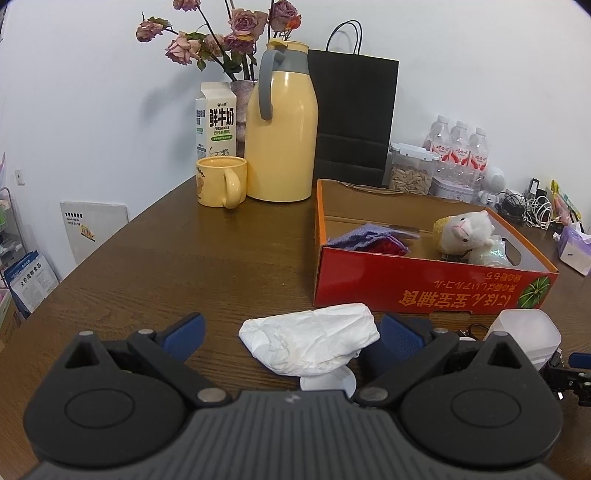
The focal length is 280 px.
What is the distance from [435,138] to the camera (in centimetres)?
62.1

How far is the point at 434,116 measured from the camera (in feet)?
2.02

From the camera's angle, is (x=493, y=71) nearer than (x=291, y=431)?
No

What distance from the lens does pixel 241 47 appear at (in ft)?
1.43

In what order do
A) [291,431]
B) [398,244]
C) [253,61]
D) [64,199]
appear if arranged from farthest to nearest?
[64,199], [253,61], [398,244], [291,431]

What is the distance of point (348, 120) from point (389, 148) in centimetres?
11.7

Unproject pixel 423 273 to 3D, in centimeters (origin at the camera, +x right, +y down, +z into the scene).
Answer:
(12.3, 2.5, 24.0)

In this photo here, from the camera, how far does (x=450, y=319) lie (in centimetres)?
26.0

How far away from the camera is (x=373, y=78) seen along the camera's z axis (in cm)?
50.3

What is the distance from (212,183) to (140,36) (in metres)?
0.42

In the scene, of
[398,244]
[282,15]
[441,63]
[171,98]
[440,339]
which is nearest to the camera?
[440,339]

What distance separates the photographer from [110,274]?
0.940 ft

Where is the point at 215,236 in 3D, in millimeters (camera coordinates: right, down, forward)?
(-113, -16, 390)

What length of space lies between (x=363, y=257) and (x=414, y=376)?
0.17 metres

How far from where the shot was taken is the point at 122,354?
79 millimetres

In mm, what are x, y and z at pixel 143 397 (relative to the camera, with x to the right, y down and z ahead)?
(-36, 36, 51)

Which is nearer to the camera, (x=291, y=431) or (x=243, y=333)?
(x=291, y=431)

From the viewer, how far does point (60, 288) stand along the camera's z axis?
249 mm

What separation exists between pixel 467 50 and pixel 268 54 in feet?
1.92

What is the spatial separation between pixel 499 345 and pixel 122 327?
0.28m

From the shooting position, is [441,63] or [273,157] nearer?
[273,157]

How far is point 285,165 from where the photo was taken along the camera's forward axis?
1.594ft

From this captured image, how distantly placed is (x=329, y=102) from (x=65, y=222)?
1.17m
